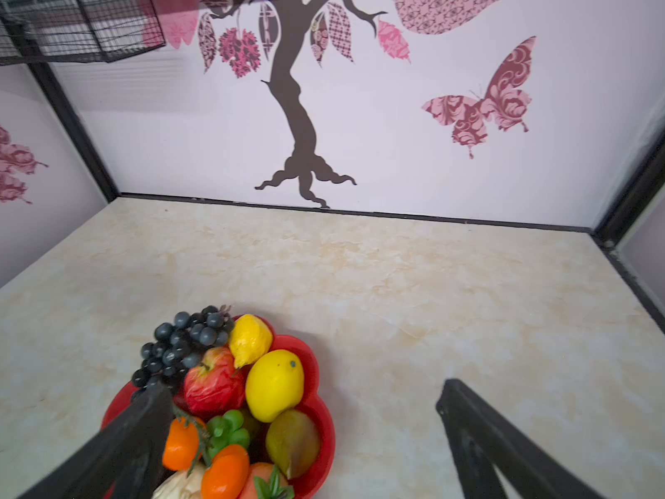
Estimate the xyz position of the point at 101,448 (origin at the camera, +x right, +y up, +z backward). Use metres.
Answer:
(-0.056, -0.045, -0.064)

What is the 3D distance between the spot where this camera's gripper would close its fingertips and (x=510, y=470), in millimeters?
56

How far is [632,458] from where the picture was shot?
324mm

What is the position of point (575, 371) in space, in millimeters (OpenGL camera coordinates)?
(301, -142, -387)

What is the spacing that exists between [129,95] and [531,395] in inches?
34.71

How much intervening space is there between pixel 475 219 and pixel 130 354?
699mm

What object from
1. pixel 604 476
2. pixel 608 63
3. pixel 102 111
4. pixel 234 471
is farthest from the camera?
pixel 102 111

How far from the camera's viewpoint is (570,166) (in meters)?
0.560

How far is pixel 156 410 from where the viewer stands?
83mm

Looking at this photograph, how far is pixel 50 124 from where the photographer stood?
1.927 feet

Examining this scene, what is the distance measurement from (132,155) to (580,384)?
959 millimetres

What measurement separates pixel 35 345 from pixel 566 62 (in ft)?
3.092

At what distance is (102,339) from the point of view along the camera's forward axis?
1.368ft

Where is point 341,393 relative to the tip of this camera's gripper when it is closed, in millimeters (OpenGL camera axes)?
(18, -123, -269)

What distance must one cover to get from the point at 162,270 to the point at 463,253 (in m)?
0.575

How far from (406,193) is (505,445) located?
599 mm

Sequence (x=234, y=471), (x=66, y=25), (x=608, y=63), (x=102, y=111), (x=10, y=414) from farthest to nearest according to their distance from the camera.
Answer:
(x=102, y=111), (x=66, y=25), (x=608, y=63), (x=10, y=414), (x=234, y=471)

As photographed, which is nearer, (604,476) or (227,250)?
(604,476)

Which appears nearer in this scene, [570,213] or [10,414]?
[10,414]

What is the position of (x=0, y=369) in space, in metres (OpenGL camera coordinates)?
(-0.505, -0.171, -0.381)

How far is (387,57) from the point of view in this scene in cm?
49.2

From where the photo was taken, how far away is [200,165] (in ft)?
2.200

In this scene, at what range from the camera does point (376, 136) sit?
1.890 feet

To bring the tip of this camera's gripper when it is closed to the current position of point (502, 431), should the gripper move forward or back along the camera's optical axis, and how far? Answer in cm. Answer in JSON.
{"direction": "back", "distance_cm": 1.9}

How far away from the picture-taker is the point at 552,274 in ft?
1.643

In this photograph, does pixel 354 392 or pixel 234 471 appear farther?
pixel 354 392

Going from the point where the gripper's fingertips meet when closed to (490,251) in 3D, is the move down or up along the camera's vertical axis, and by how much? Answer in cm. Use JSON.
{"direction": "up", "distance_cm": 4.6}
